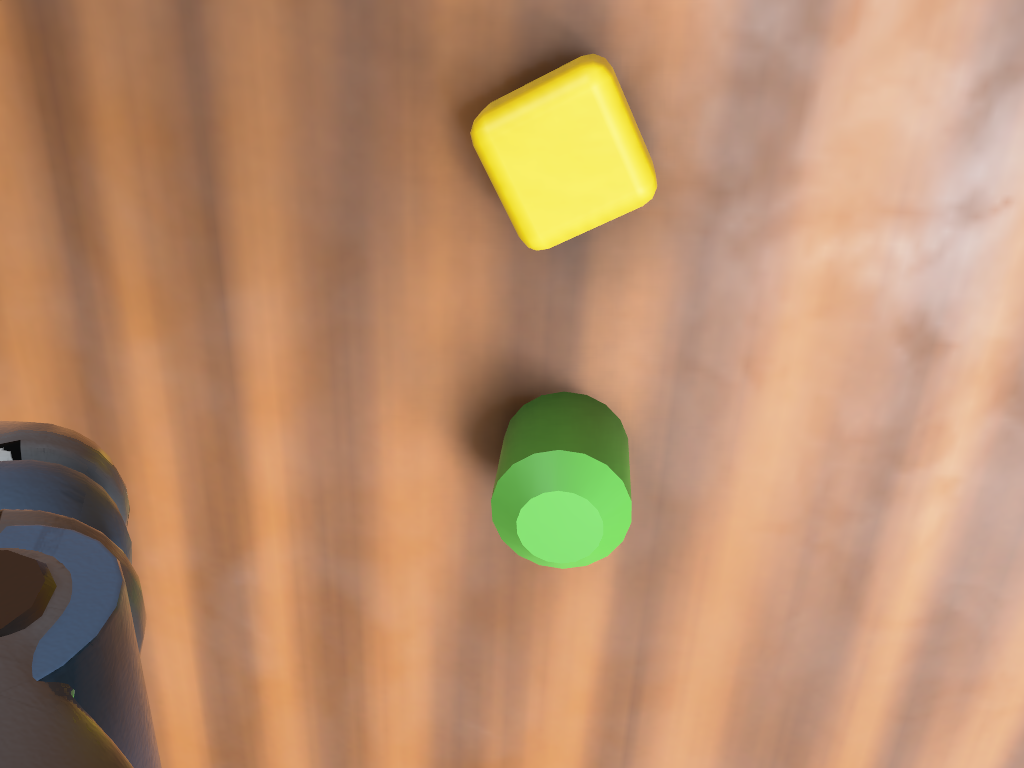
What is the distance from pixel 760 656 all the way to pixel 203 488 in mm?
203

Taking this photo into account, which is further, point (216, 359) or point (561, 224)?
point (216, 359)

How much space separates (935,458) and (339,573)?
20.1 centimetres

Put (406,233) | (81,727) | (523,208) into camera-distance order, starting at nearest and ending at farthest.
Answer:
(81,727) → (523,208) → (406,233)

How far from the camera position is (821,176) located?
0.233 metres

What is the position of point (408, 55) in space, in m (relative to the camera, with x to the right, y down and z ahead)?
(-0.027, -0.087, 0.229)

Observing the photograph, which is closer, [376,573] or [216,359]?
[216,359]

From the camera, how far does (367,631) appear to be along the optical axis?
12.52 inches

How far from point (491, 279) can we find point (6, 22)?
14.9 centimetres

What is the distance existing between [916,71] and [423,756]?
29.3cm

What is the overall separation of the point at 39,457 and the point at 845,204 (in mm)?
206

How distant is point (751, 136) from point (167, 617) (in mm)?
264

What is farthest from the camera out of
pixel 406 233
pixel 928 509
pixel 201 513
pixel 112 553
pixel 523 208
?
pixel 201 513

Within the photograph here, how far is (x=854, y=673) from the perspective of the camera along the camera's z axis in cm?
30.5

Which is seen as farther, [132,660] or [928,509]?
[928,509]

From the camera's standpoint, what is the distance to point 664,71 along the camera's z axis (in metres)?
0.225

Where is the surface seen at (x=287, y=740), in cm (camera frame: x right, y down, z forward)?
(-9.0, 14.3, 34.7)

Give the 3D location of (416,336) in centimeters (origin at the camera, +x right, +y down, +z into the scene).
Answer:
(-2.9, -1.5, 26.5)

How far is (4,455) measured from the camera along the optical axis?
0.339ft

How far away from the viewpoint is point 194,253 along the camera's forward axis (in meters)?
0.259

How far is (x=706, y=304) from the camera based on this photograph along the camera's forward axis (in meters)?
0.251

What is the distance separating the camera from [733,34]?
22.0cm

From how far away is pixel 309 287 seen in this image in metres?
0.261
